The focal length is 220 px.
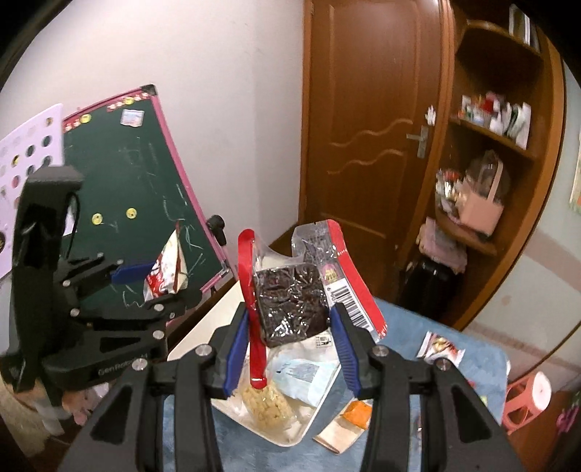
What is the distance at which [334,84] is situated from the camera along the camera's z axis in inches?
41.58

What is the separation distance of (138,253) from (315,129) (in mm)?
1279

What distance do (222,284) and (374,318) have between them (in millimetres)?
1264

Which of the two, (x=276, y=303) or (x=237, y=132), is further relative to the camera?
(x=237, y=132)

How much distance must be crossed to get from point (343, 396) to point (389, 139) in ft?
4.203

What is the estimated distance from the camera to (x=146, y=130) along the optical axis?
0.464 metres

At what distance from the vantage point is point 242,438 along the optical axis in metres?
0.259

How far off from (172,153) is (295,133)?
0.978m

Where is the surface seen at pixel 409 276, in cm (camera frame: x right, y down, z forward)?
(65.5, 14.7, 109.9)

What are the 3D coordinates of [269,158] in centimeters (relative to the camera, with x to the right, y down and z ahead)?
(-12.6, -52.9, 120.1)

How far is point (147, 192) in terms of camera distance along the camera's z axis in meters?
0.507

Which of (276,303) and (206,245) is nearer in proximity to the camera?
(276,303)

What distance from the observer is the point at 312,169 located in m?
1.497

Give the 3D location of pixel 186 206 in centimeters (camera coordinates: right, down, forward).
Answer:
(-31.6, -13.3, 60.7)

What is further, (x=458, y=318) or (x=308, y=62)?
(x=308, y=62)

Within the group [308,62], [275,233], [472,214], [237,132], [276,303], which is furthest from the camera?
[275,233]

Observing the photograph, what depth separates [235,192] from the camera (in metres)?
1.087

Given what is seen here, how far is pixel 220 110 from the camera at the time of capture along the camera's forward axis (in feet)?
2.579

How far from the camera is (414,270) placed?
41.31 inches

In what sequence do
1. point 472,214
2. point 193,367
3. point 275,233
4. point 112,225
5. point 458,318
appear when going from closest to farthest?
point 193,367 → point 112,225 → point 472,214 → point 458,318 → point 275,233

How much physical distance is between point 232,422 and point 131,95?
82.6 centimetres

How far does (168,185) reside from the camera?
21.80 inches

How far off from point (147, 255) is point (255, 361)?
0.571 meters
